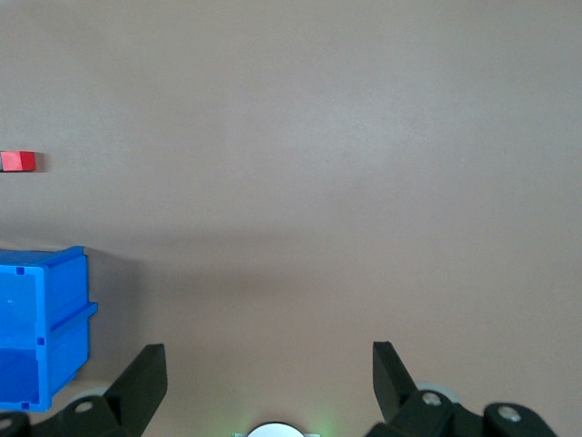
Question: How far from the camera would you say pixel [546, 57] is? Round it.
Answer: 0.63 meters

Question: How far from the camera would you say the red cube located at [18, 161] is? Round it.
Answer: 0.64 meters

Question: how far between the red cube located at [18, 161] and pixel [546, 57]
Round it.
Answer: 0.98 meters

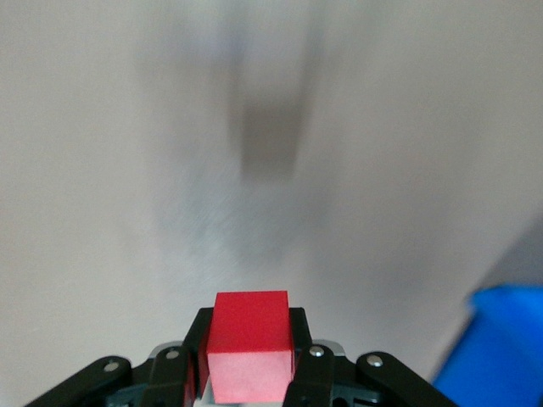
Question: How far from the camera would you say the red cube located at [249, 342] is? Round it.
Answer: 0.13 meters

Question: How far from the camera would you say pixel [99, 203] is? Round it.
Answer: 0.24 meters

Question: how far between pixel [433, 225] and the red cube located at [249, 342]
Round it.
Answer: 0.20 meters

